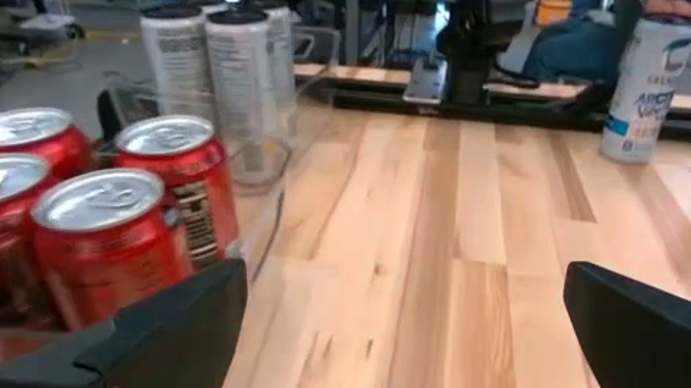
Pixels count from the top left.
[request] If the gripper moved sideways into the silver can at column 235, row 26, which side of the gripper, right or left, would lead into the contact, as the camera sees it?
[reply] Left
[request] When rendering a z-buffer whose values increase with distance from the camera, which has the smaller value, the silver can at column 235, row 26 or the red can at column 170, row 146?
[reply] The red can
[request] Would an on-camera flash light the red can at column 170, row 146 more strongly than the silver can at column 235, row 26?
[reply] Yes
